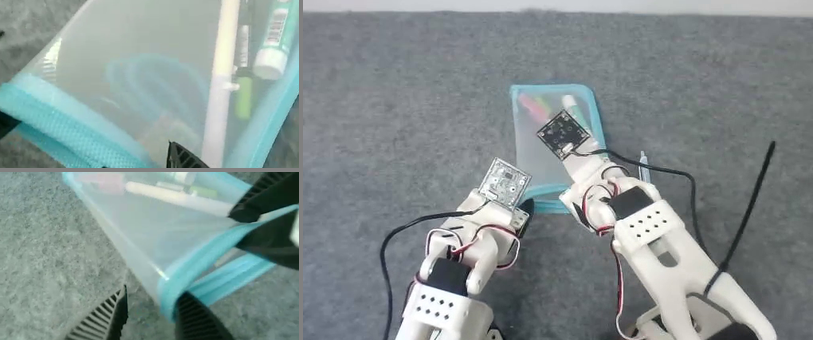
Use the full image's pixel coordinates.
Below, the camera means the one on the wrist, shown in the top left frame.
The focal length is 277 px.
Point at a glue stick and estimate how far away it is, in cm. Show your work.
Position in the image: (282, 20)
Opposite edges: (269, 17), (296, 24)
Size in the image = √((296 − 269)² + (24 − 17)²) = 28 px
Physical size ≈ 2.1 cm
Distance from the camera = focal length × physical size ÷ size in the image = 277 × 2.1 ÷ 28 = 20.8 cm
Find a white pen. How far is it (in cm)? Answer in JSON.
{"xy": [222, 86], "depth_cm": 18.6}
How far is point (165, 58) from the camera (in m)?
0.18
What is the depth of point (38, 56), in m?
0.18
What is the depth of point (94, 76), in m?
0.18
